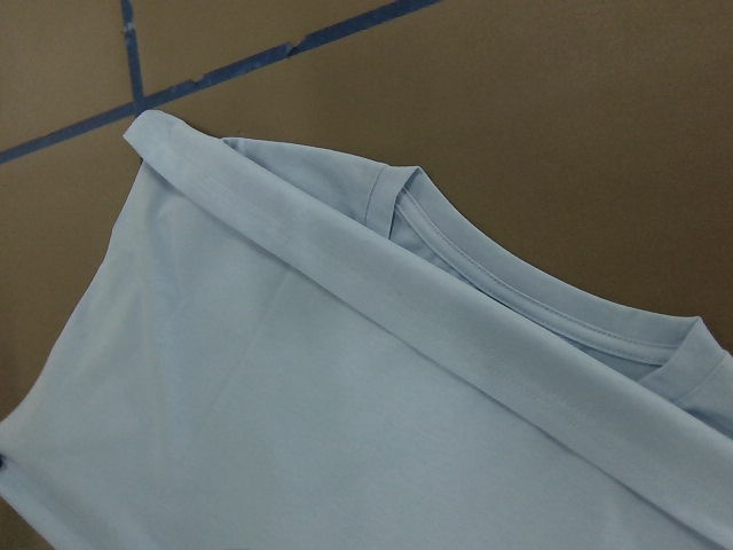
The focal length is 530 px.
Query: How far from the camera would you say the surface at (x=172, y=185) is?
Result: 36.2 centimetres.
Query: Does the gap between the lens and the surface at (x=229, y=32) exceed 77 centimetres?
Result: No.
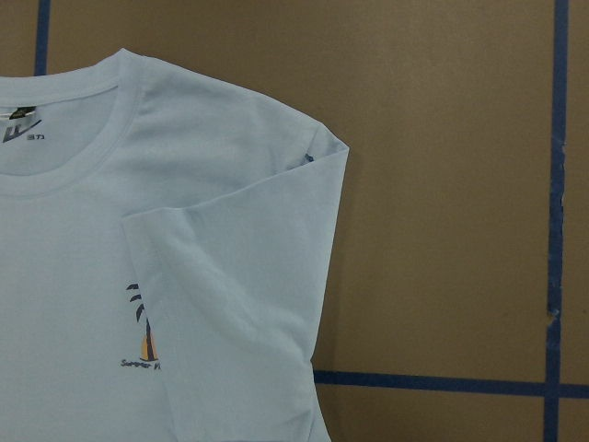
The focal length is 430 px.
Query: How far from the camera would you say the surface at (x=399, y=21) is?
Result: 32.0 centimetres.
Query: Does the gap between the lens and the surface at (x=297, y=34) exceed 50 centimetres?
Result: No.
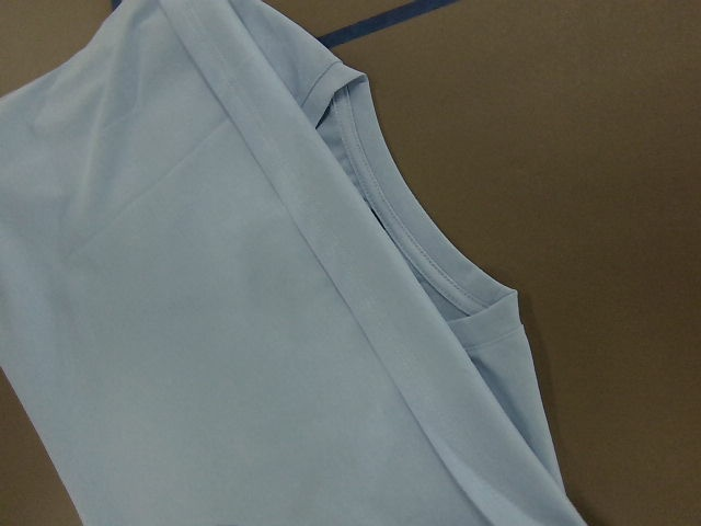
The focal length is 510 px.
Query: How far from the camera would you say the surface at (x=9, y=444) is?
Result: 41.0 centimetres.
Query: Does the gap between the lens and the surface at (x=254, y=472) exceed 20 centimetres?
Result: Yes.
